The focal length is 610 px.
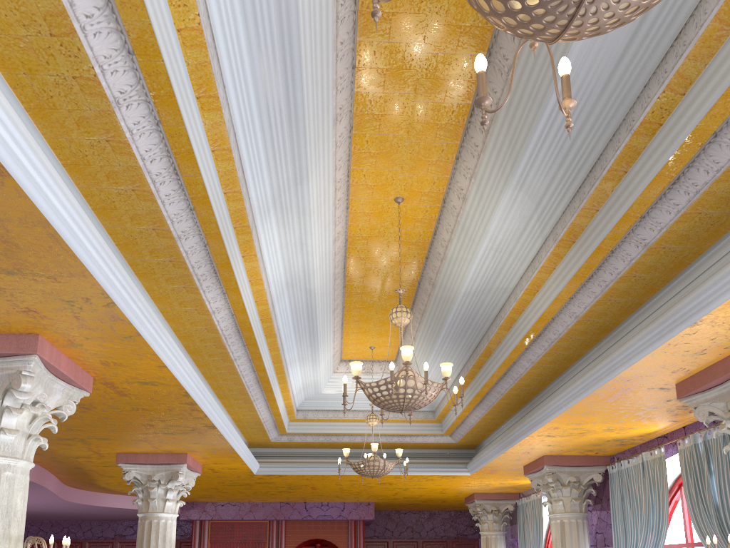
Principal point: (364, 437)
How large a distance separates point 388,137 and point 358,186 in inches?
27.4

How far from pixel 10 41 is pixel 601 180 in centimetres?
350

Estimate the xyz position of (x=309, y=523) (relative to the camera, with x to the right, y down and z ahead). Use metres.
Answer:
(-1.46, 2.25, 16.12)

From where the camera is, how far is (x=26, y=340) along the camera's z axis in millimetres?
4519

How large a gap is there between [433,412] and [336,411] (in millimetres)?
1722

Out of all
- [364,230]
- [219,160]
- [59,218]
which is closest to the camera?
[59,218]

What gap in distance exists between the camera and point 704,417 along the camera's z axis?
5582 millimetres

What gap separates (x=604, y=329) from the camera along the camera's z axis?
5.94 meters

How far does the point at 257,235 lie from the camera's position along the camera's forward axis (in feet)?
16.8

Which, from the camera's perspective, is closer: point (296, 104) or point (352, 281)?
point (296, 104)

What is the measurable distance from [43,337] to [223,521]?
11836mm

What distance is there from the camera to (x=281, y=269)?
19.6 feet

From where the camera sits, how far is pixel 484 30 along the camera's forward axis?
3.96 m

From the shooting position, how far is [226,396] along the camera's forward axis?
8.17 meters

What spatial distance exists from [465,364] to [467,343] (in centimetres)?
54

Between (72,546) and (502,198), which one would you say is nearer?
(502,198)

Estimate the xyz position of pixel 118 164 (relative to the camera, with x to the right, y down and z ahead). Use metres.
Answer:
(-1.41, -1.57, 3.50)

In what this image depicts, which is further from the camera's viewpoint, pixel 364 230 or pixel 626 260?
pixel 364 230

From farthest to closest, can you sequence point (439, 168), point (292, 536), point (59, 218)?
point (292, 536) > point (439, 168) > point (59, 218)

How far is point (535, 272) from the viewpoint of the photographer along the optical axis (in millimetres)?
5459

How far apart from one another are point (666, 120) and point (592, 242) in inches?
44.9

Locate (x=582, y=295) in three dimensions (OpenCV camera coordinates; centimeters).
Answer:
(190, -125, 533)

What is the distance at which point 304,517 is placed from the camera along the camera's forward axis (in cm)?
1579
